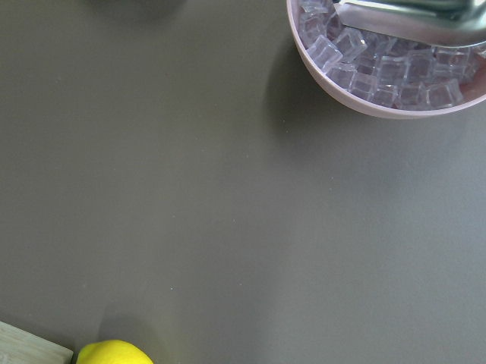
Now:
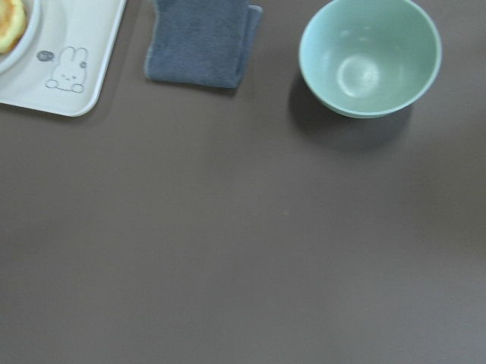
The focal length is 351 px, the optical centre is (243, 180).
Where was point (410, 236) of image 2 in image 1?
[165, 105]
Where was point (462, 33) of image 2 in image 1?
out of view
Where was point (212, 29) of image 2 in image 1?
out of view
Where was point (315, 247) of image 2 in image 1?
[80, 111]
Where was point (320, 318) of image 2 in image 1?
[73, 176]
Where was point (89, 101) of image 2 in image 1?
out of view
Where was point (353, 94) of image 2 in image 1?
out of view
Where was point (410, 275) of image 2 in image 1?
[159, 141]
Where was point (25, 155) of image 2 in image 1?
out of view
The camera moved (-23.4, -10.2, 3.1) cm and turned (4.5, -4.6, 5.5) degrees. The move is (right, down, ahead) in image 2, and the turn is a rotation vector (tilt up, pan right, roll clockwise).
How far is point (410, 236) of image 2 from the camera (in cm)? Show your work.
Match in image 1: (165, 105)
Lens distortion: small
Without the rotation = (165, 105) rotated by (-4.5, 4.6, -5.5) degrees = (190, 141)
Disparity in x = 190 - 410 = -220 px
Pixels from centre = 190 - 243 = -53 px
Depth = (focal length * move right - pixels from centre * move ahead) / disparity = (351 * (-23.4) - (-53) * 3.1) / (-220) = (-8213.4 - (-164.3)) / (-220) = -8049.1 / (-220) = 36.6 cm
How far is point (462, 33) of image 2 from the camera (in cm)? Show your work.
Match in image 1: out of view, so can't triangulate
Depth by eye ~ 38.9 cm
